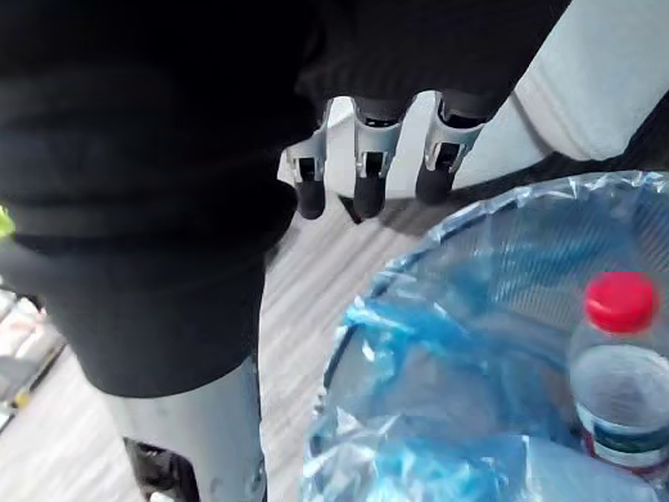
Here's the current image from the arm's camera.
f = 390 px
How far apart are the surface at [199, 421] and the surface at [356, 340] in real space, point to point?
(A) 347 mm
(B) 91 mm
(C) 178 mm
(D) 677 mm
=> C
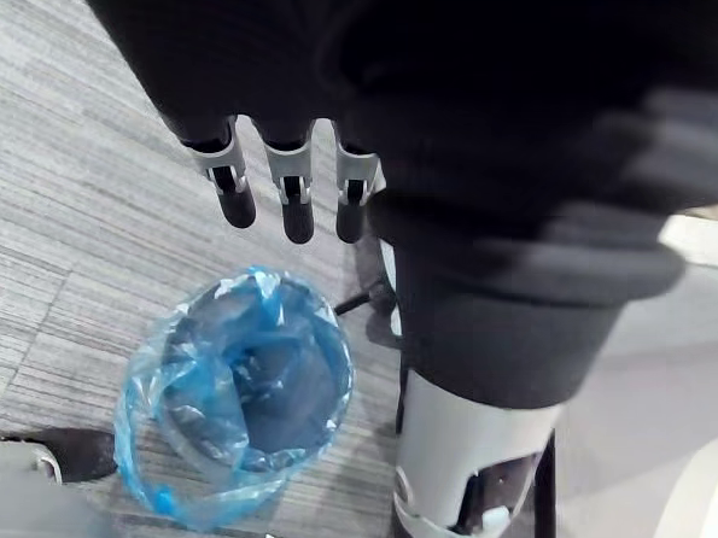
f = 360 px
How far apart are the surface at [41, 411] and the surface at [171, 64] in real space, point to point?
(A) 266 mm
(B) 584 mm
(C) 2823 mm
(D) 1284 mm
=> B
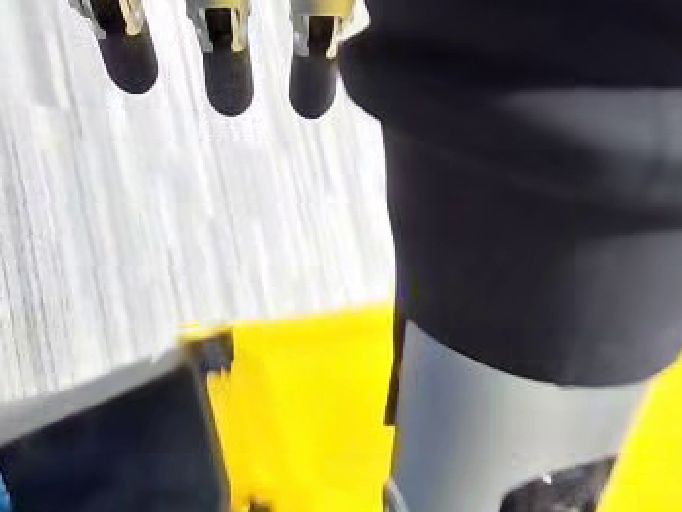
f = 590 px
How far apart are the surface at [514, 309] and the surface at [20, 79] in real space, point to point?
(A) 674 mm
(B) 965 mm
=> A
